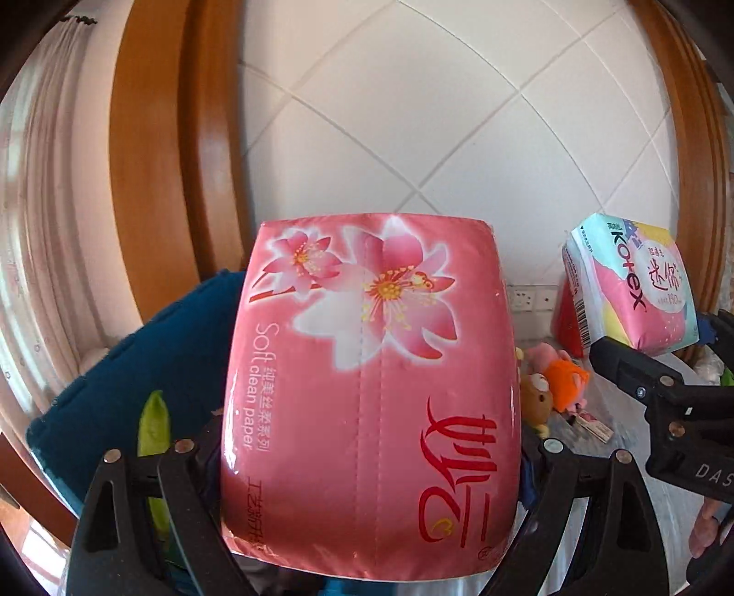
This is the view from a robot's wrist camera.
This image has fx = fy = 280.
Tell me the distance from the camera to point <397, 493>. [cm]
=> 6.1 cm
Does point <178, 447> or point <528, 278> sit farther from the camera?
=> point <528, 278>
How far from the camera would you say point <403, 445> is? [cm]
=> 6.6 cm
Say the depth of point <212, 468>. [cm]
=> 6.5 cm
